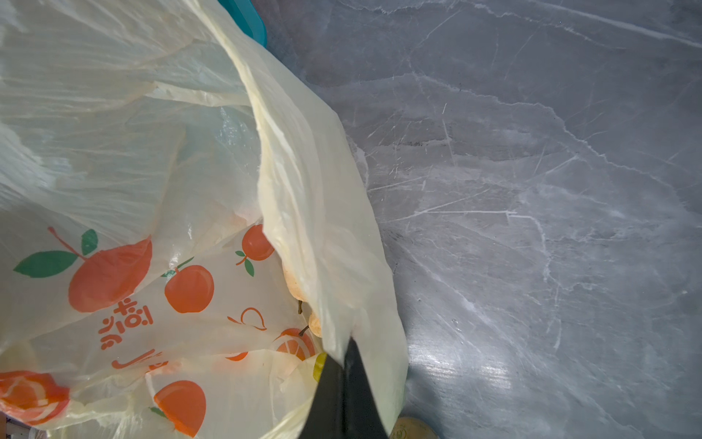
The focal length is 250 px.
Input: Find the distance between pixel x=371, y=52 and the camera. Use centimeters. Digits only.
Output: 31.4
Input: In this image, which is closer: pixel x=464, y=52 or pixel x=583, y=271?
Output: pixel x=583, y=271
Input: How far away from the viewer does pixel x=467, y=193 sit? Use centimeters. Digits only.
Output: 27.2
Input: From where the camera stands, is pixel x=415, y=20 or pixel x=551, y=149 closer?
Output: pixel x=551, y=149
Input: More than 58 cm between the camera and pixel x=463, y=220?
Output: Nope.
Input: Length of the straight line joining pixel x=415, y=20 and pixel x=583, y=271? Use centimeters. Digits only.
Output: 31.4
